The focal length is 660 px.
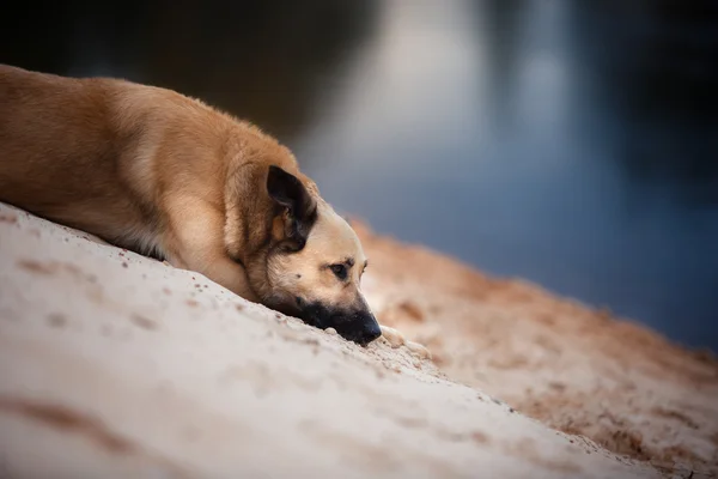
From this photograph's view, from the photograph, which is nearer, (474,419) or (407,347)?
(474,419)

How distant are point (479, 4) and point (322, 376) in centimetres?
1284

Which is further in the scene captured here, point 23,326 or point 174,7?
point 174,7

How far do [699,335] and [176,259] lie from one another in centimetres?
872

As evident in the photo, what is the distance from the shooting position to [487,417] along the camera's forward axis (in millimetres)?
2455

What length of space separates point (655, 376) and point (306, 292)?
18.5 ft

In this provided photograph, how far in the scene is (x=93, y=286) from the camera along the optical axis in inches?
82.0

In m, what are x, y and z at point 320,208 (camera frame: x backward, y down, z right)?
(-3.46, -0.16, -0.20)

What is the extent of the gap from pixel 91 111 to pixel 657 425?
14.5 feet

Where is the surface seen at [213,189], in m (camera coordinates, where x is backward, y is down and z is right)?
(-3.41, -0.26, -0.76)

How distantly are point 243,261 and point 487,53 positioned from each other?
10824 millimetres

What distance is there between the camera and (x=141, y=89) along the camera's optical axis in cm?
366

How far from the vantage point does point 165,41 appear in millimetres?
10352

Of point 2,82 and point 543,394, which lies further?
point 543,394

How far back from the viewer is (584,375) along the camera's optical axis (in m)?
6.66

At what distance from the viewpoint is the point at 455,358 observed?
644cm

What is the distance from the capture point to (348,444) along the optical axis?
176 cm

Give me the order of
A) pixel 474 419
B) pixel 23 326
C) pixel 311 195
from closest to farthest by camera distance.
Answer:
1. pixel 23 326
2. pixel 474 419
3. pixel 311 195

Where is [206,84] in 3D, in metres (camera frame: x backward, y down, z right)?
(-11.01, -2.60, -2.56)

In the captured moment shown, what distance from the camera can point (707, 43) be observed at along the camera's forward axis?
35.9 feet

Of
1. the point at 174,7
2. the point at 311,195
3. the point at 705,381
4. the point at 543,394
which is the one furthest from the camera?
the point at 174,7

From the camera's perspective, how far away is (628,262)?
418 inches

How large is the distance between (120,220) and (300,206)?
3.26ft
